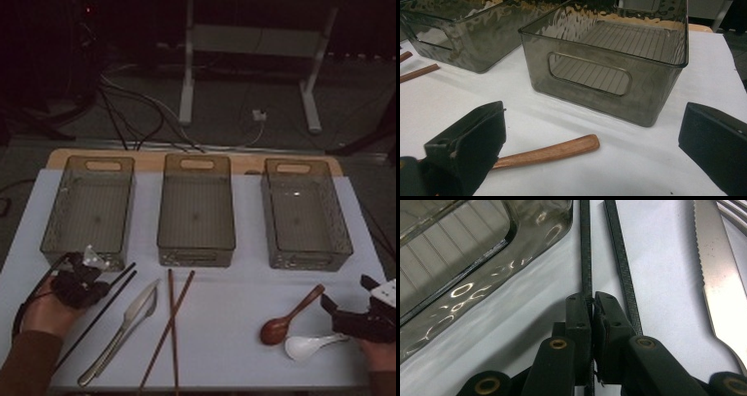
Say the depth of pixel (457, 330). I need it in mm.
about 109 mm
Find which of pixel (578, 310) and pixel (700, 269) lies farther from the camera.
pixel (700, 269)
Depth to pixel (679, 302), please. I need it in mm.
about 114 mm
How far would I have to move to get from pixel (679, 302) to pixel (596, 255) in a straight line (mm)?
about 51 mm
Which is nearer in depth, pixel (458, 285) or pixel (596, 255)?
pixel (458, 285)
If you measured straight from pixel (700, 269) to pixel (685, 278) with a ruler, what would you get (mm)?
about 10 mm
Estimate the camera's range to pixel (685, 278). I need it in mm.
about 117 mm
